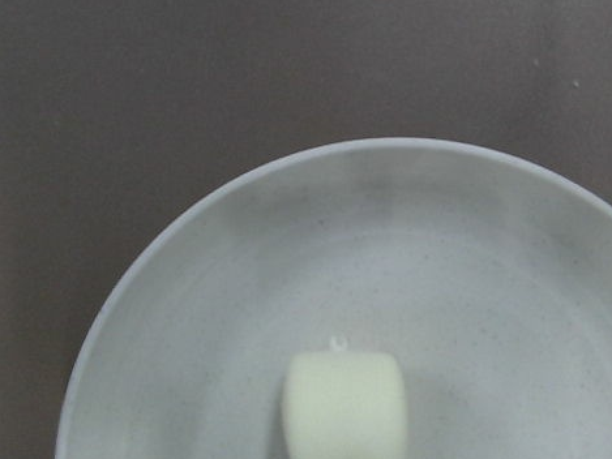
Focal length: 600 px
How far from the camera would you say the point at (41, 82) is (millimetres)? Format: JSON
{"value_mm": 217}
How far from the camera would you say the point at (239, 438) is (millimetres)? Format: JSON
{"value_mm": 198}
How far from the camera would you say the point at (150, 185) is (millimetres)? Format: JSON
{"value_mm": 210}
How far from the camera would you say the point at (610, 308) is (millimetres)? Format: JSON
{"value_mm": 177}
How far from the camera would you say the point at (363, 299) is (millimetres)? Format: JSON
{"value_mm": 195}
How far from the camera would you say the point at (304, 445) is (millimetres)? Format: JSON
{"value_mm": 160}
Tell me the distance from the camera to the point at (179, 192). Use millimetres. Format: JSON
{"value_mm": 208}
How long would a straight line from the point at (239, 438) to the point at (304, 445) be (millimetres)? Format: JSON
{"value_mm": 45}
